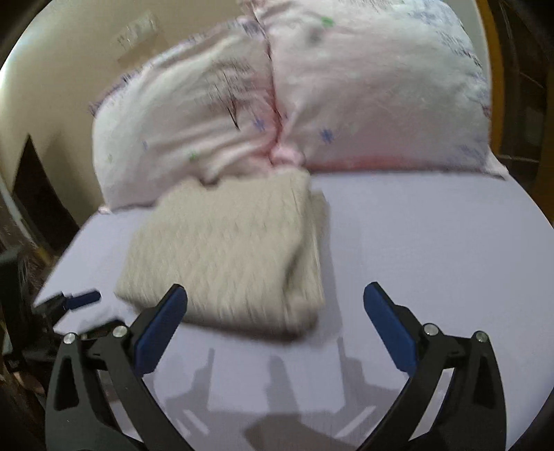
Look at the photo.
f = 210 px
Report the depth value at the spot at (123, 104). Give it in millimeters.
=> 311
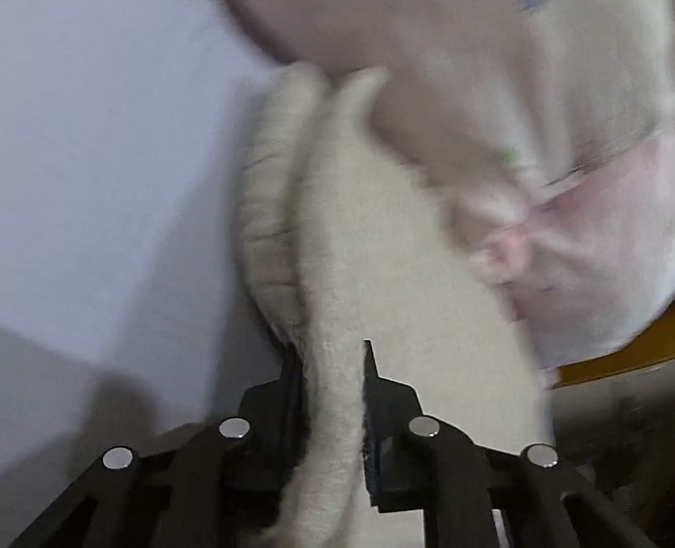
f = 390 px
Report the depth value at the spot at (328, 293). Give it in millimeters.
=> 103
